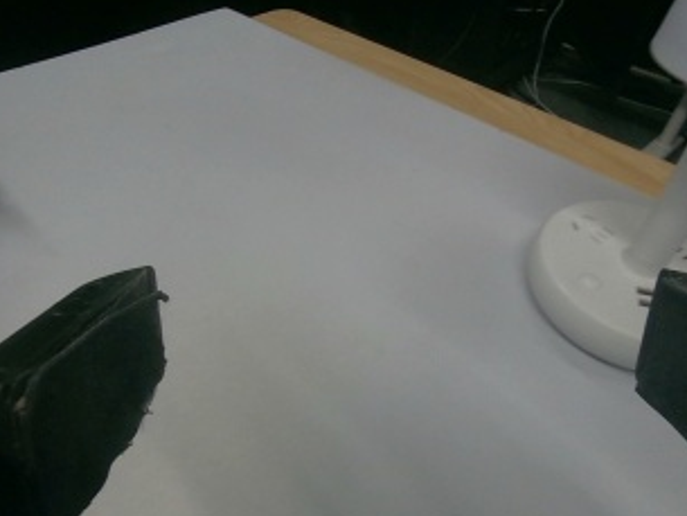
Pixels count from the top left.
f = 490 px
Find the distance between the spot at x=273, y=492 and the camera. In cm, please.
21.3 cm
What's the z-distance of the spot at x=345, y=323 from the camera? In cm, please.
27.7 cm
From the camera's point of view, is the spot at x=52, y=276 more than 67 cm away? Answer yes or no.
no
Report the depth value at the spot at x=350, y=492. In cm, please.
21.4 cm
Is distance camera to the spot at x=462, y=107 smaller than 90 cm? Answer yes or no.
yes
Is the spot at x=233, y=181 out past 20 cm from the camera? Answer yes or no.
yes
What's the z-distance of the spot at x=246, y=384 from the camera? In cm, please.
24.9 cm
